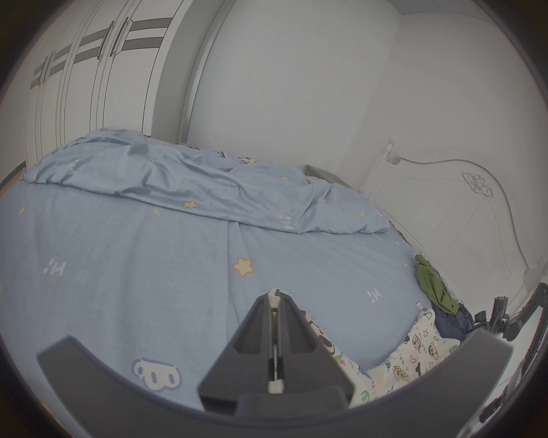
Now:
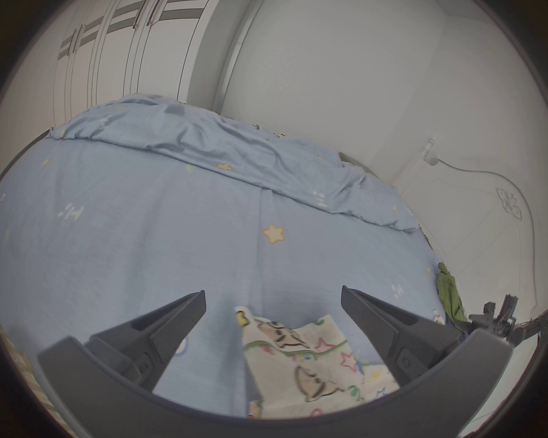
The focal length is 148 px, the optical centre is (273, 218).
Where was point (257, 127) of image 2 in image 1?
[222, 155]
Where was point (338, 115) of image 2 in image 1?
[301, 130]
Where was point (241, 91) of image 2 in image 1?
[205, 117]
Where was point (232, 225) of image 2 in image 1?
[203, 265]
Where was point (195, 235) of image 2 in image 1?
[171, 281]
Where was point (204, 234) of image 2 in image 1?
[179, 279]
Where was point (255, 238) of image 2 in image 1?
[225, 275]
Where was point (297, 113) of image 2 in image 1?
[261, 132]
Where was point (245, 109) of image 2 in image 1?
[210, 134]
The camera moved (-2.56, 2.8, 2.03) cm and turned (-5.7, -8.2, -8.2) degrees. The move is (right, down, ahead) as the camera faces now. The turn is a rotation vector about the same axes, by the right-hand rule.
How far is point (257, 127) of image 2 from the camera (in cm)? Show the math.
In image 1: (222, 155)
Lens distortion: too large to triangulate
Depth ≈ 63.7 cm
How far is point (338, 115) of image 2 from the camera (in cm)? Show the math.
In image 1: (301, 130)
Lens distortion: too large to triangulate
Depth ≈ 106.8 cm
